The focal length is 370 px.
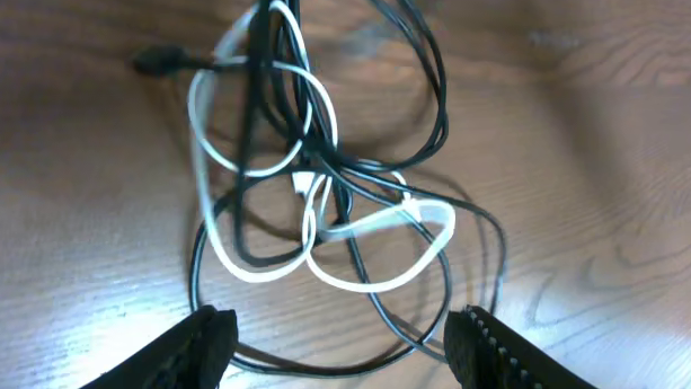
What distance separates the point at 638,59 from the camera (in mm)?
452

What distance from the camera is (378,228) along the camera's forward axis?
25.0cm

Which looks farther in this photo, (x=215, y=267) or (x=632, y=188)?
(x=632, y=188)

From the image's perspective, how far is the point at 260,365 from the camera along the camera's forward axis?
0.683 ft

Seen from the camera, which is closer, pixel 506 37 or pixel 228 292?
pixel 228 292

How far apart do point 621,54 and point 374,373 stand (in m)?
0.46

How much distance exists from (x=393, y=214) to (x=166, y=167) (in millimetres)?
147

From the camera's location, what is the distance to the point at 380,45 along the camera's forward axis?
0.25 metres

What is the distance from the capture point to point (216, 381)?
0.311ft

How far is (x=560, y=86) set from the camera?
0.36m

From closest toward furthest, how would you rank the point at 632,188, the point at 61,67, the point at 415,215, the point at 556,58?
1. the point at 61,67
2. the point at 415,215
3. the point at 556,58
4. the point at 632,188

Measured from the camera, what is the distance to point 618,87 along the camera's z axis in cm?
42.6

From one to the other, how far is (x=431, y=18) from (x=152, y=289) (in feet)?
0.84

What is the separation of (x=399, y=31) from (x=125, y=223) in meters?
0.21

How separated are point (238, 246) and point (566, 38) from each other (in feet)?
1.24

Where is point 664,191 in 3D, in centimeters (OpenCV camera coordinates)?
(43.4, -0.4, 49.6)

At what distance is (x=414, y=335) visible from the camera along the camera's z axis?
268 millimetres

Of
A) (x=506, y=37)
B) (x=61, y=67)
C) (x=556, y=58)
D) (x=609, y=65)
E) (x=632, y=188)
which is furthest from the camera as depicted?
(x=632, y=188)

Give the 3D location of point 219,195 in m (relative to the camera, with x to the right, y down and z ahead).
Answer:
(-0.068, 0.001, 0.196)

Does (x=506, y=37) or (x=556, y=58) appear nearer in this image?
(x=506, y=37)

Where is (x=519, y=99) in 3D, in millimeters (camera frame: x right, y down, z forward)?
(156, -85, 330)

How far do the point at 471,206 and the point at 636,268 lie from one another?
31.7 cm

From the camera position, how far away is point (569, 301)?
14.82 inches
